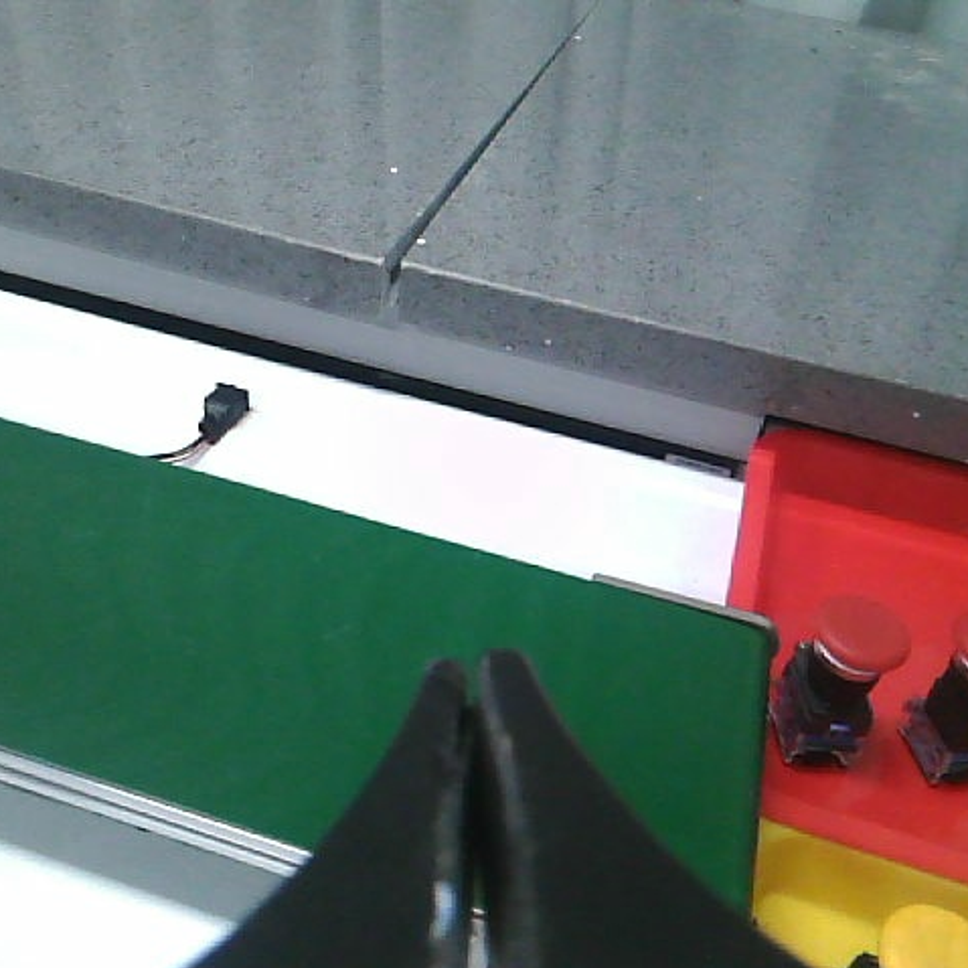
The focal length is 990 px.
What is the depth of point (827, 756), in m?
0.436
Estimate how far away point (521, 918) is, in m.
0.070
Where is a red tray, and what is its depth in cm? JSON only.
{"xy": [930, 537], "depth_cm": 55.8}
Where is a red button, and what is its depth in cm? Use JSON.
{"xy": [863, 636], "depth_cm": 39.9}
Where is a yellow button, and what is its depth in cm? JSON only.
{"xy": [922, 940], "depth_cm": 31.0}
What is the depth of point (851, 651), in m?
0.395
